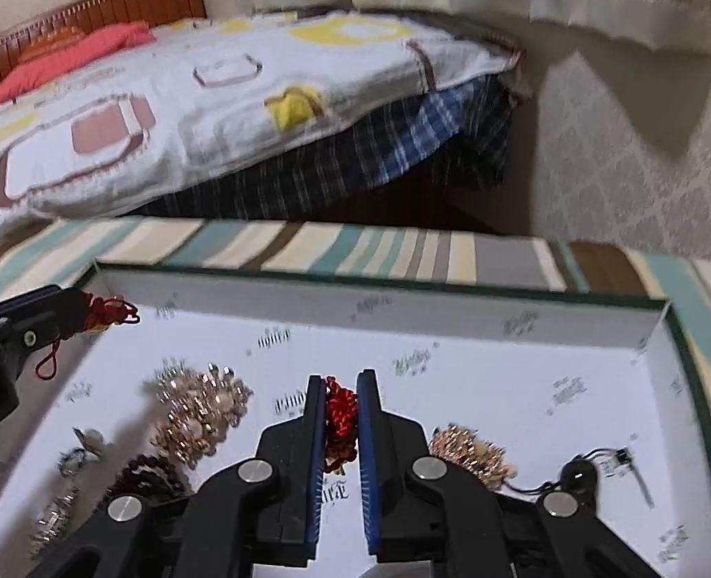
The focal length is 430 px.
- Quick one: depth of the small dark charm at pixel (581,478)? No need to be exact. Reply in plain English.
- Maybe 5 in.
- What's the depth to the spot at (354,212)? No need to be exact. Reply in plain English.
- I'd estimate 30 in.
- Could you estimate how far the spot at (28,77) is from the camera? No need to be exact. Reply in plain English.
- Approximately 51 in.
